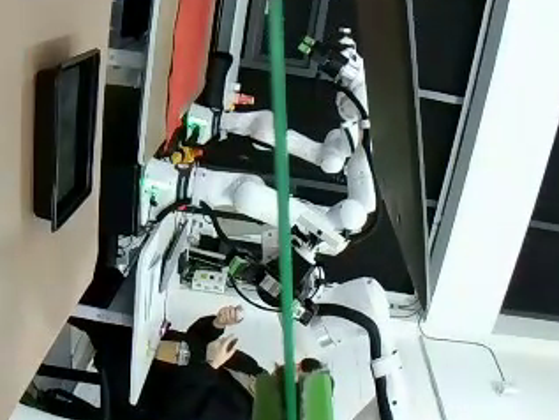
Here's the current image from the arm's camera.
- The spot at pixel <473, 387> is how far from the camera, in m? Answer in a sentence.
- The estimated depth of the spot at pixel <473, 387> from the camera is 4.726 meters.
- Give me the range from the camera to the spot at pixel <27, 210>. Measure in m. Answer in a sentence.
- The spot at pixel <27, 210> appears at a camera distance of 0.659 meters.
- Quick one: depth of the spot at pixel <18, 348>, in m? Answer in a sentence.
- The distance between the lens and the spot at pixel <18, 348> is 0.676 meters.
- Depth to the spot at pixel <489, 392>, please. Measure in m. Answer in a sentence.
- Seen from the camera, the spot at pixel <489, 392> lies at a depth of 4.664 meters.
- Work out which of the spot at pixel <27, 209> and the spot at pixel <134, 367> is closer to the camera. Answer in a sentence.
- Comparing the spot at pixel <27, 209> with the spot at pixel <134, 367>, the nearer to the camera is the spot at pixel <27, 209>.
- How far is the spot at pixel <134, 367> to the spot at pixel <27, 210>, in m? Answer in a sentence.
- The Euclidean distance from the spot at pixel <134, 367> to the spot at pixel <27, 210> measures 1.547 meters.
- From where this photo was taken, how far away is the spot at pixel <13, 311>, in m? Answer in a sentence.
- Along the camera's viewing axis, the spot at pixel <13, 311> is 0.648 meters out.
